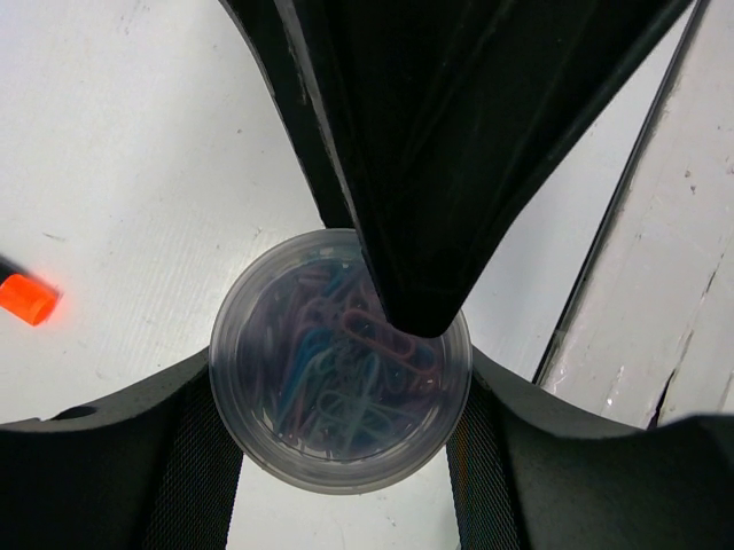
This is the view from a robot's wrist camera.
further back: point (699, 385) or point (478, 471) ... point (699, 385)
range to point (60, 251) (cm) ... 34
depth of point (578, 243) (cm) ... 34
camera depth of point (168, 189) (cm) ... 33
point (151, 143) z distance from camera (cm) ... 33
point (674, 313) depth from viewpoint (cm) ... 35
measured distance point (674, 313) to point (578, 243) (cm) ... 9
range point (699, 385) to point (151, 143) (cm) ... 46
